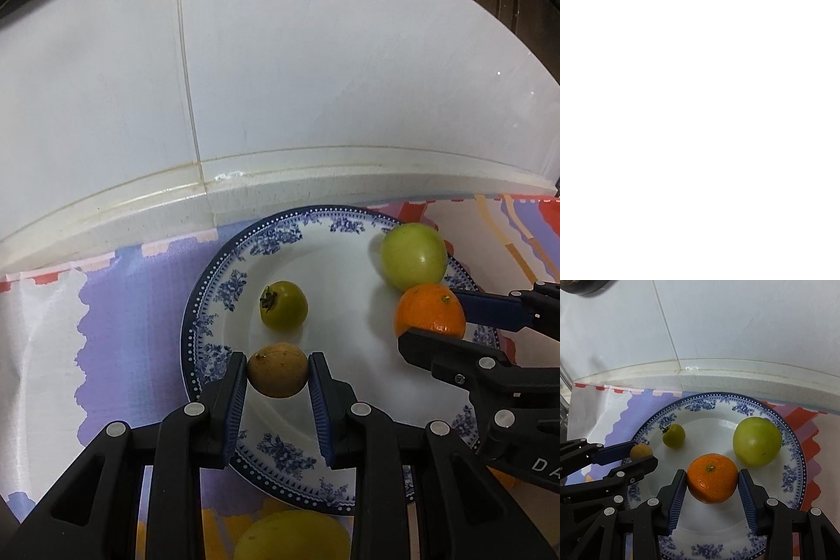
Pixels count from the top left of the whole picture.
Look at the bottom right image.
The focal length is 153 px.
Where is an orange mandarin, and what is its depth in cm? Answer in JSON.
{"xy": [713, 478], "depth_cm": 10.2}
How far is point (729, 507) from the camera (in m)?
0.136
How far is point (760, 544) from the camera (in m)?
0.103
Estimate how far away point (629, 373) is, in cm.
25.6
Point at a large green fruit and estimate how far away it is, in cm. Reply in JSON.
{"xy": [757, 441], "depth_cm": 13.0}
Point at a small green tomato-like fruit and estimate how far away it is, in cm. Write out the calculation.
Position in the image: (674, 435)
Opposite edges: (673, 423), (673, 448)
Apparent span = 448 - 423 = 25 px
Real span ≈ 3.1 cm
Depth = focal length · real span / apparent span = 153 · 3.1 / 25 = 19.0 cm
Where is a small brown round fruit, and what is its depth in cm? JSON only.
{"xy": [640, 450], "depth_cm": 15.0}
